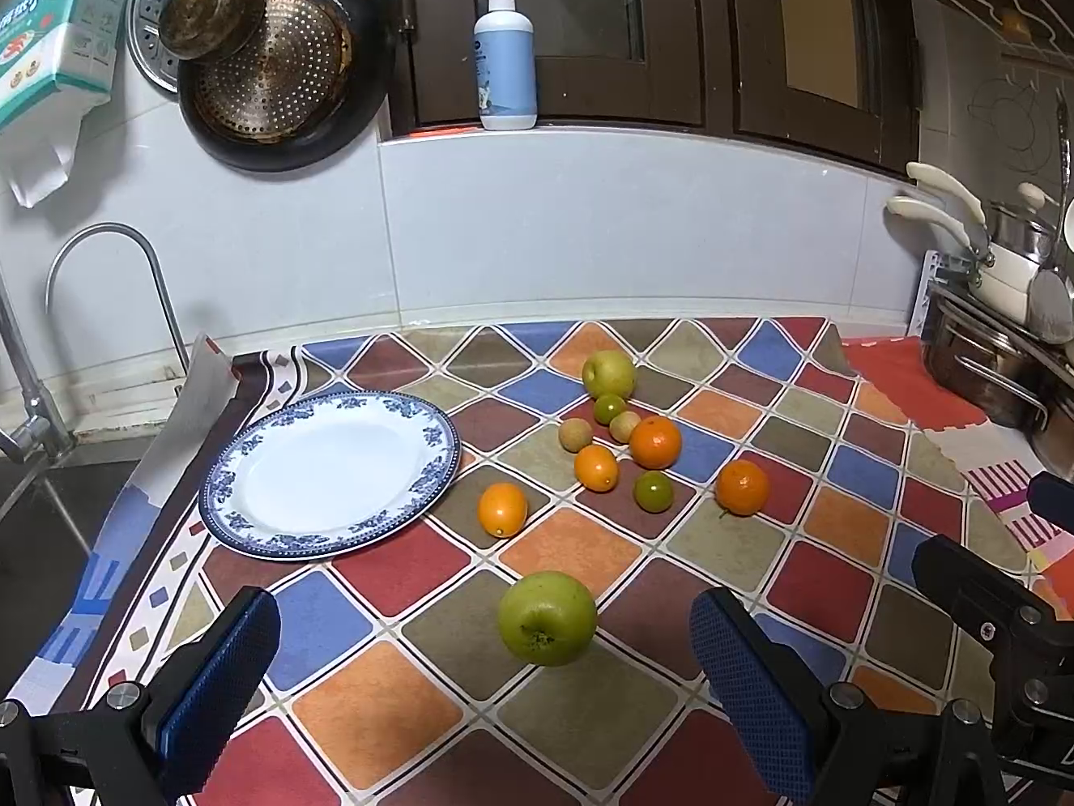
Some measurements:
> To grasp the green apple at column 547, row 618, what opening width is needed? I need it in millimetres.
49 millimetres.
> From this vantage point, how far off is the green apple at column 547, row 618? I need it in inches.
8.8 inches.
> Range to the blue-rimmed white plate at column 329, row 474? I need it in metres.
0.392 metres.
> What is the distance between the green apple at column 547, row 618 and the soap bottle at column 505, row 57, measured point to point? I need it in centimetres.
48.6 centimetres.
